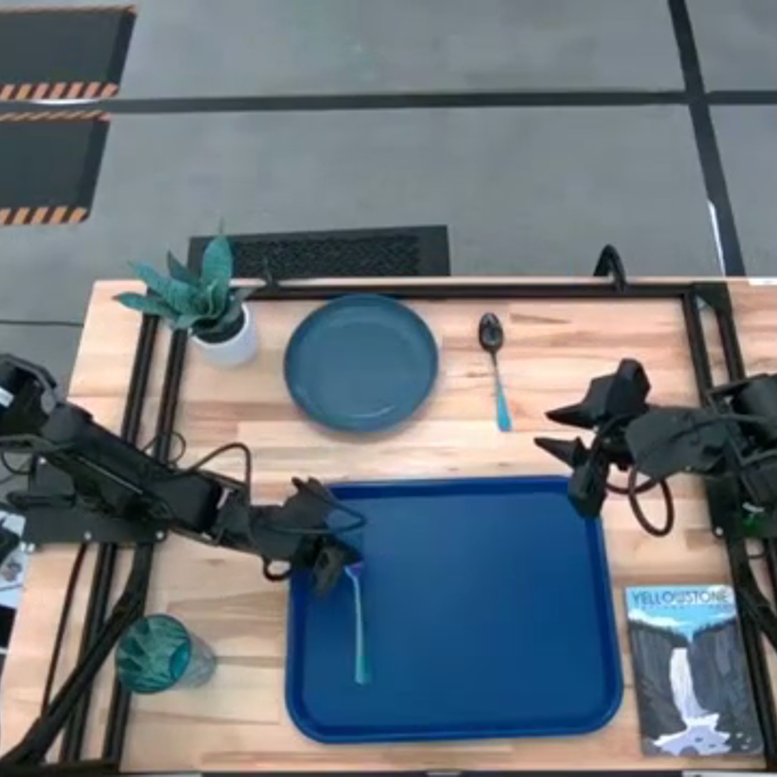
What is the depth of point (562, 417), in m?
0.788
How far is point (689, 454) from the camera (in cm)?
58.4
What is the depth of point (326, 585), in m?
0.842
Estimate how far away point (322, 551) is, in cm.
85.8
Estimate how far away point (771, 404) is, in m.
0.617
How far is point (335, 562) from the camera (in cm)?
83.9
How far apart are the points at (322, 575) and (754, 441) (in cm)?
51.0
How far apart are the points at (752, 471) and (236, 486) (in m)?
0.664
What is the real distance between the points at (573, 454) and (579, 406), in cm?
7.9
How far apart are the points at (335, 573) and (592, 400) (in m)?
0.387
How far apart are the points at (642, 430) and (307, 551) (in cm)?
47.8
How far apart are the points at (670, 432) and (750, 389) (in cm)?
9.9
